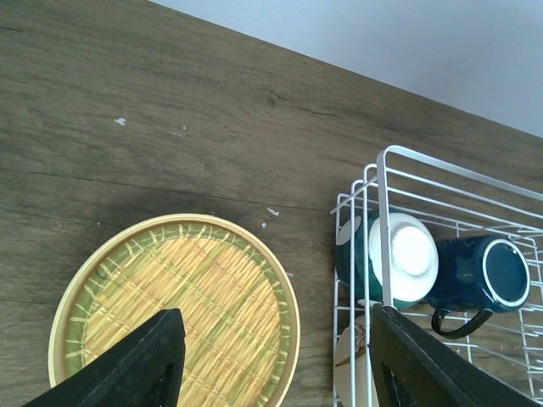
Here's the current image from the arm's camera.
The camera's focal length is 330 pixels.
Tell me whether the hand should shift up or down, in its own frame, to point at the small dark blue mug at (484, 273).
down
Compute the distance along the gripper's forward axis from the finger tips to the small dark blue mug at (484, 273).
20.2 centimetres
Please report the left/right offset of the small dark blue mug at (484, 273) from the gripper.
right 21.1 centimetres
